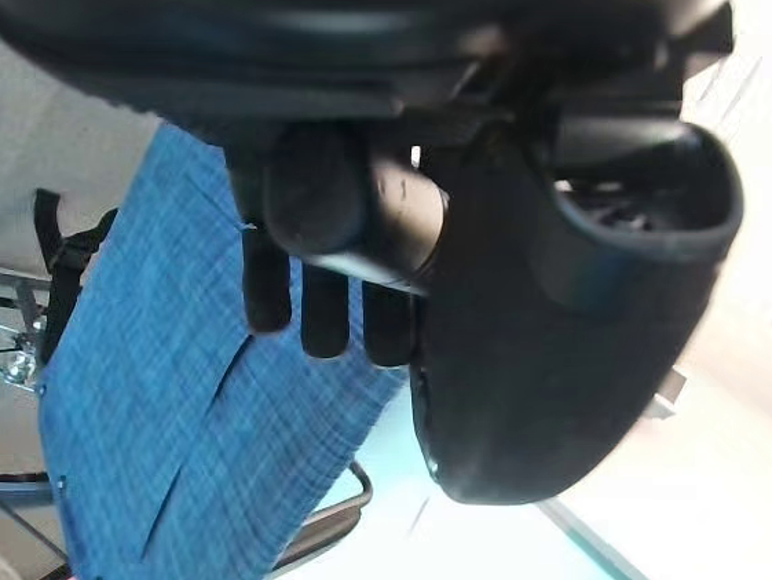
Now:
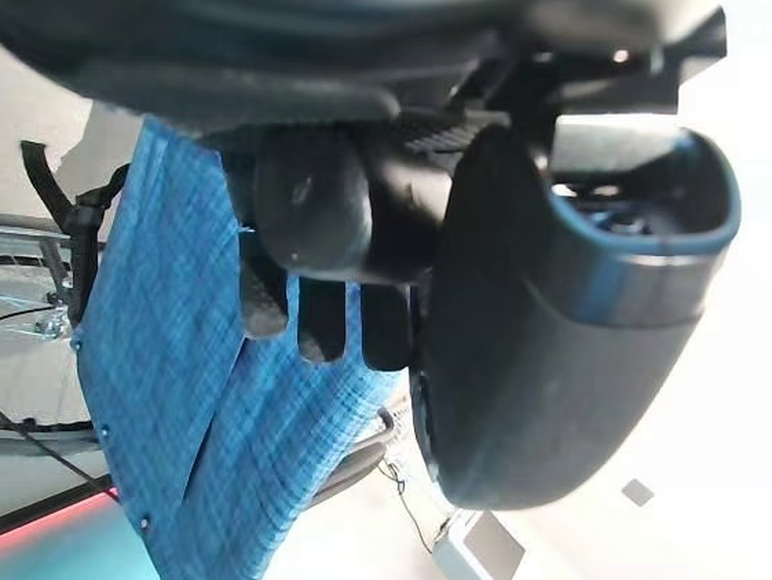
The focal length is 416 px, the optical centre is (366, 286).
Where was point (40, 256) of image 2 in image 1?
[14, 297]
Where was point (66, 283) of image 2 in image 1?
[38, 324]
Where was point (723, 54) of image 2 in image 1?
on the gripper
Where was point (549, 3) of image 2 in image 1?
on the gripper
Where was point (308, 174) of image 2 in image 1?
moved
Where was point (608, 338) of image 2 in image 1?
on the gripper
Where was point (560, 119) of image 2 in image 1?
moved
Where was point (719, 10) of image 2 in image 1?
on the gripper
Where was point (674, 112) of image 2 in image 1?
on the gripper
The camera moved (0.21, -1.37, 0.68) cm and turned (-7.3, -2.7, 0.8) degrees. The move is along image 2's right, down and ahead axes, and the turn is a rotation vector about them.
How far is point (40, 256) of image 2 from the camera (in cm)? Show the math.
In image 1: (14, 297)
Lens distortion: small
Corrected for the turn = (14, 297) rotated by (7.3, 2.7, -0.8) degrees = (45, 249)
Parallax in y = 249 − 256 = -7 px, too small to triangulate
Estimated depth ≈ 70.2 cm
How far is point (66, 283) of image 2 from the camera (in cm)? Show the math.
In image 1: (38, 324)
Lens distortion: small
Corrected for the turn = (38, 324) rotated by (7.3, 2.7, -0.8) degrees = (70, 275)
Parallax in y = 275 − 283 = -8 px, too small to triangulate
Estimated depth ≈ 67.5 cm
